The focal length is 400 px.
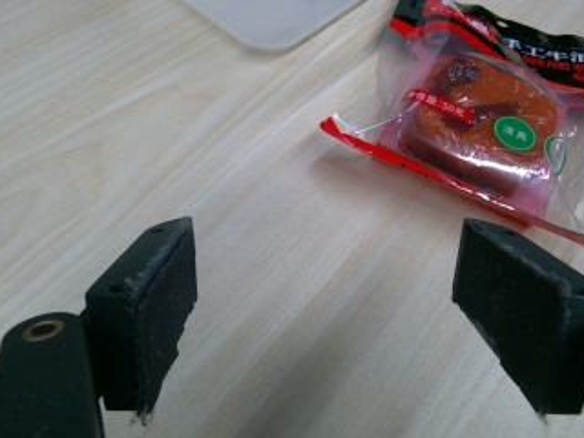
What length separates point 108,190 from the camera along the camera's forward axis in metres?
0.16

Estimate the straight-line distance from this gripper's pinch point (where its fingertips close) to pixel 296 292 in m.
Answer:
0.04

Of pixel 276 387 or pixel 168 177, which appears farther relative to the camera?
pixel 168 177

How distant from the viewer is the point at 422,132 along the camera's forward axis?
16.5cm

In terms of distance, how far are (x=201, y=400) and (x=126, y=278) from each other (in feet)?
0.24

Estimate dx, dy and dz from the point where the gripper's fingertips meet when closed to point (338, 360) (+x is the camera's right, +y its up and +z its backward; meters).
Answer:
(0.006, -0.040, -0.020)

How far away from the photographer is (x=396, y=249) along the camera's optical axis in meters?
0.15

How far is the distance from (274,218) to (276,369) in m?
0.06

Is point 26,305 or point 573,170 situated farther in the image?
point 573,170

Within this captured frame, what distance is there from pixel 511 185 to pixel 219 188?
11.7cm

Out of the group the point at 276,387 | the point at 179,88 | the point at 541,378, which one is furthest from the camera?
the point at 179,88

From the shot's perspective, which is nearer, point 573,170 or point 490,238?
point 490,238

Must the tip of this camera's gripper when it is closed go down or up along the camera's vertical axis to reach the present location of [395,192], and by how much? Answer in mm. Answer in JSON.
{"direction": "up", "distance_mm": 19}

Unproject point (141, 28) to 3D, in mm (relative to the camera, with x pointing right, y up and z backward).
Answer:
(-77, 98, -201)

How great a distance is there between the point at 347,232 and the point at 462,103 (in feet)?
0.25

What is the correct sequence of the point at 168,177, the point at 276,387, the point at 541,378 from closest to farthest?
the point at 541,378 < the point at 276,387 < the point at 168,177

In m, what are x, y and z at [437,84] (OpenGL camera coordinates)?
(0.063, 0.059, -0.173)

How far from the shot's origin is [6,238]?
0.475 feet

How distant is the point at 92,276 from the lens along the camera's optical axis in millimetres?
140

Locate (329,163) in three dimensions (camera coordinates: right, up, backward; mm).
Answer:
(16, 24, -171)

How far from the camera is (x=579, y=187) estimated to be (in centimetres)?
17.4

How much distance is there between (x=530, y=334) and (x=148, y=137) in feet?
0.51

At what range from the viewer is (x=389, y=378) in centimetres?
13.2

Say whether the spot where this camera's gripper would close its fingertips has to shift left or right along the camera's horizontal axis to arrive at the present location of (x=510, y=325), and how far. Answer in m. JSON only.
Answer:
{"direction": "right", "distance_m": 0.034}

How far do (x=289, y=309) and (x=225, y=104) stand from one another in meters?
0.10

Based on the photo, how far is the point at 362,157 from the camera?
17.3cm

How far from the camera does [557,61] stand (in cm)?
19.6
